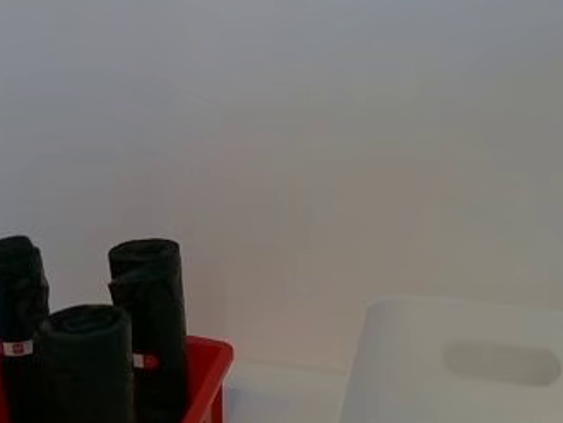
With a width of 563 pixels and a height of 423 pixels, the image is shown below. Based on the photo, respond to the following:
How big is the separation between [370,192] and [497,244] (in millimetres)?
106

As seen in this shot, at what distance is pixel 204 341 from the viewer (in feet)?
1.69

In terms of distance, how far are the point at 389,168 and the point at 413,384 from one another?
0.547 feet

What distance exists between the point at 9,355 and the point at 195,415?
141mm

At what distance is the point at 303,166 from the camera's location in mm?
556

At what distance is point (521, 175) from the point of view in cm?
52.7

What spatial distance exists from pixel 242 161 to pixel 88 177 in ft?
0.47

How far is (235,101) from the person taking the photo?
548 millimetres

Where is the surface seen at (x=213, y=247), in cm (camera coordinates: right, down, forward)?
(-6.1, 3.2, 59.5)

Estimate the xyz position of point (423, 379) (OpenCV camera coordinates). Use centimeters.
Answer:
(10.4, 12.4, 50.3)

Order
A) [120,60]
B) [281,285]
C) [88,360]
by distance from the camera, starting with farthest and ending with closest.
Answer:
1. [281,285]
2. [120,60]
3. [88,360]

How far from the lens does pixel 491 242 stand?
0.55 meters

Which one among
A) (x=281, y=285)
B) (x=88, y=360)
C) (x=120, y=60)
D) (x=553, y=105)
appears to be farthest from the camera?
(x=281, y=285)

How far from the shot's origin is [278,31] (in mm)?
524

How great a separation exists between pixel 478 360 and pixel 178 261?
22.9cm

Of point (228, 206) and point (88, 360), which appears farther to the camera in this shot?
point (228, 206)

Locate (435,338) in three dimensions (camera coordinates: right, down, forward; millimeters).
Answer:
(110, 92, 494)

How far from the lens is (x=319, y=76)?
53.0 centimetres

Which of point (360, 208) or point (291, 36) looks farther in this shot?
point (360, 208)

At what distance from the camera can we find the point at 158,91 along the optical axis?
557mm

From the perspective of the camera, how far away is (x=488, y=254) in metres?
0.55

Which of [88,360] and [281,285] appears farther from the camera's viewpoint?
[281,285]

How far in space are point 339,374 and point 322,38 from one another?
288 mm
